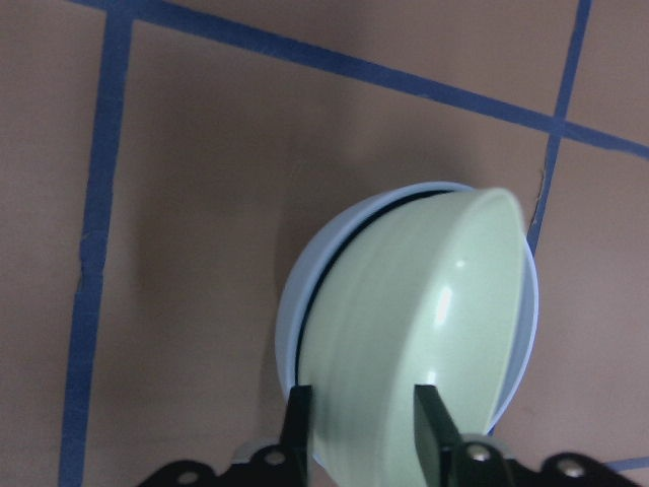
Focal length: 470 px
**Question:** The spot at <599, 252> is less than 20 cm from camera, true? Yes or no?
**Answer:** No.

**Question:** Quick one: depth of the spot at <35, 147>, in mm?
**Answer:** 184 mm.

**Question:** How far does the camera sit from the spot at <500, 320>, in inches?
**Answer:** 8.6 in.

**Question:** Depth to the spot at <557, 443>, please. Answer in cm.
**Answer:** 34.0 cm.

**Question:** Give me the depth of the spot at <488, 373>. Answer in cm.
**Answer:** 22.4 cm.

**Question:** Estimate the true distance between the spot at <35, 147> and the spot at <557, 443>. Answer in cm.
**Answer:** 36.9 cm.

